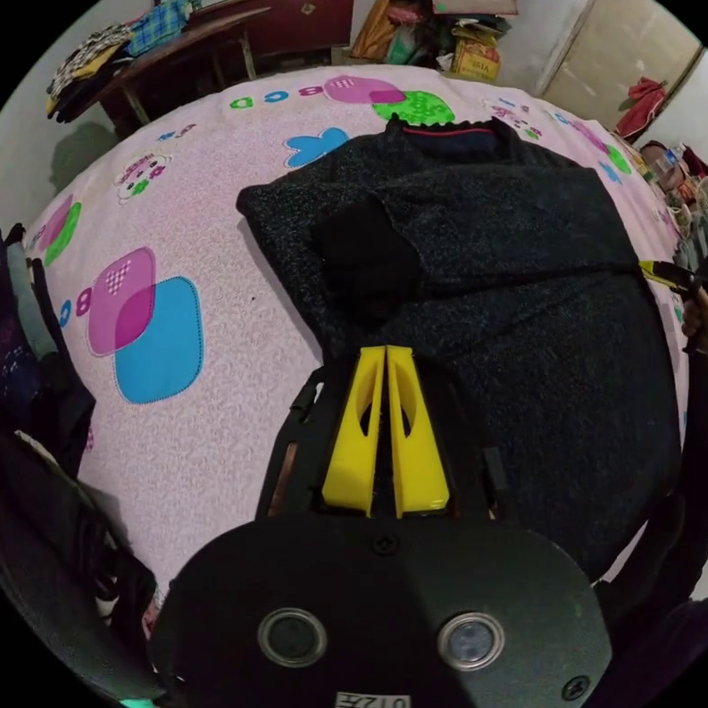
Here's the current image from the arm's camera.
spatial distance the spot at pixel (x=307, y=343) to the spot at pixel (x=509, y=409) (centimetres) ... 21.1
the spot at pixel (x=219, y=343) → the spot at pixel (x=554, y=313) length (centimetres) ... 38.0
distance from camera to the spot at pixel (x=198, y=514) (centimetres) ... 21.1
